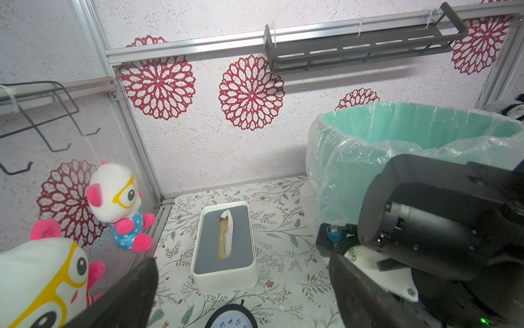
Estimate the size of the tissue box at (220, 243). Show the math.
Real size ≈ 18.2 cm
Opposite edges: (215, 205), (227, 292)
Apparent size = √((227 − 215)² + (292 − 205)²) = 88 px
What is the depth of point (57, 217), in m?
0.320
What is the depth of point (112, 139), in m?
0.482
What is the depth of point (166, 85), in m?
0.520
